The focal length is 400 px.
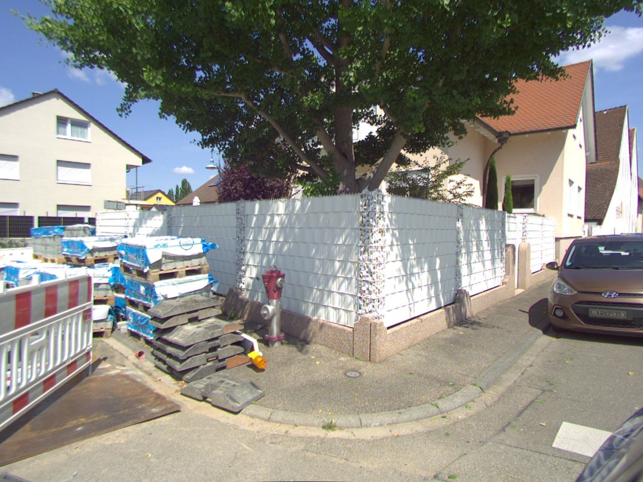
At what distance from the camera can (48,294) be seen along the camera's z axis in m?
3.36

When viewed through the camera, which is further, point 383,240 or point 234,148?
point 234,148

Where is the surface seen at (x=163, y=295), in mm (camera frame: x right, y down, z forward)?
(-1974, 660, 4913)

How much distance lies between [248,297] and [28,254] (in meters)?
7.74

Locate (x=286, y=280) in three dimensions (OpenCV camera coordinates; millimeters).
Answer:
(-527, 568, 5980)

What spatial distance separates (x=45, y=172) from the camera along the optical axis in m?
24.2

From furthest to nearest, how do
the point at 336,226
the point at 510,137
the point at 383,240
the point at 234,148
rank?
the point at 510,137, the point at 234,148, the point at 336,226, the point at 383,240

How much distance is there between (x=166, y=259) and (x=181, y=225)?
11.9ft

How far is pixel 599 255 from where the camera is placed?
25.4 ft

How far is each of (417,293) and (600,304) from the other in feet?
8.74

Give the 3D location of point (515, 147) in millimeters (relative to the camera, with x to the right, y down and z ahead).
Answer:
(7576, -3536, 15905)

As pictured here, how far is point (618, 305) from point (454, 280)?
7.22 ft

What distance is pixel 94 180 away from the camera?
26.3 meters

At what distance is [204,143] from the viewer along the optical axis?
8.30m

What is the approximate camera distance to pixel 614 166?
92.8 feet

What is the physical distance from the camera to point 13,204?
2325 centimetres

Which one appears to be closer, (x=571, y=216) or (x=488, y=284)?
(x=488, y=284)

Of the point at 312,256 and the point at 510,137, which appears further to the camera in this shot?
the point at 510,137

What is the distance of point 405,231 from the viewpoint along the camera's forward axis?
211 inches

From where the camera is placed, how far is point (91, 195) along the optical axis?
2614 cm

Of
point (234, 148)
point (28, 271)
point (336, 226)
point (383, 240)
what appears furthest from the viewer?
point (234, 148)

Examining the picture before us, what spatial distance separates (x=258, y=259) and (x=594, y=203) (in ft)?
86.1

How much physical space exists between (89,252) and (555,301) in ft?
25.7
